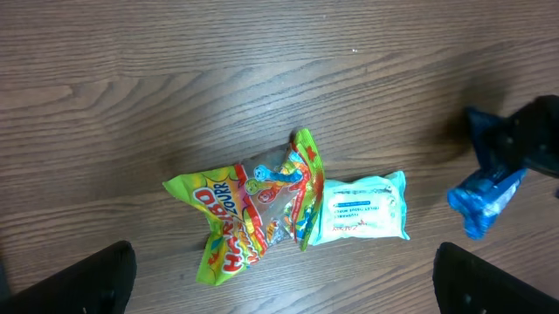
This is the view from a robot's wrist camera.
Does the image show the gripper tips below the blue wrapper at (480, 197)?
yes
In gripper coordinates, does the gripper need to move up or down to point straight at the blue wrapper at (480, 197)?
down
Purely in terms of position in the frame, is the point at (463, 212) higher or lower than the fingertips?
higher
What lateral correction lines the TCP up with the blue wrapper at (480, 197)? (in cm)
21.2cm right
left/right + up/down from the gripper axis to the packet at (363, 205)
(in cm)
9.8cm right, then 12.5cm down
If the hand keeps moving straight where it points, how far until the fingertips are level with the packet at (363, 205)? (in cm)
20.4cm
